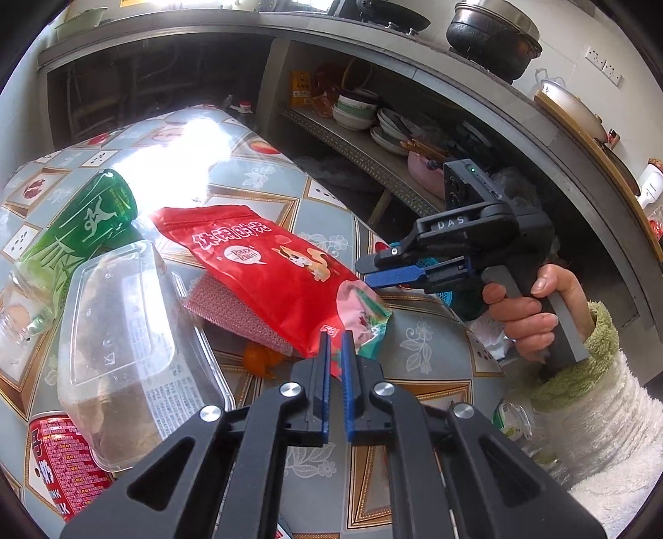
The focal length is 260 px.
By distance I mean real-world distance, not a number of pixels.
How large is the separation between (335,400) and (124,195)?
268 millimetres

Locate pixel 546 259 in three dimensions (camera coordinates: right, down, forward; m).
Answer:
(0.190, -0.017, 0.164)

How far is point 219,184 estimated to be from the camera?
295 millimetres

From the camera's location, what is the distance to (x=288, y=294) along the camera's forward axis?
17.0cm

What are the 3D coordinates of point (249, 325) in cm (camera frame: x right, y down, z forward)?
(-5.3, 3.1, 15.8)

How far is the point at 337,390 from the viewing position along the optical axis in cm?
19.2

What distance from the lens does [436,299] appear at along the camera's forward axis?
0.281 metres

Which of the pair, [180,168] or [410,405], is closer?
[410,405]

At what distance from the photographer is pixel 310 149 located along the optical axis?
1241 mm

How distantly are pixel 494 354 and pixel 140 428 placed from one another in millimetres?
912

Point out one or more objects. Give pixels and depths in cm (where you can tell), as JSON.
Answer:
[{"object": "green bottle", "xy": [78, 232]}, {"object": "red can", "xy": [61, 464]}, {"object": "snack bag", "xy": [273, 274], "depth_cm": 17.5}, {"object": "clear plastic tub", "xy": [124, 352]}]

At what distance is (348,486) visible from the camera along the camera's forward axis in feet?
0.473

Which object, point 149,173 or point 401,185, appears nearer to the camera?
point 149,173

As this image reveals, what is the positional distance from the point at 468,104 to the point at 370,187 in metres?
0.813

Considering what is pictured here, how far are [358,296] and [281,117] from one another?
1.072 meters

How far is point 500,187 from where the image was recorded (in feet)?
1.684

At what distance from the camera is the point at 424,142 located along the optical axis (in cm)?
73.1

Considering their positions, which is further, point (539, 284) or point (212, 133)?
point (212, 133)
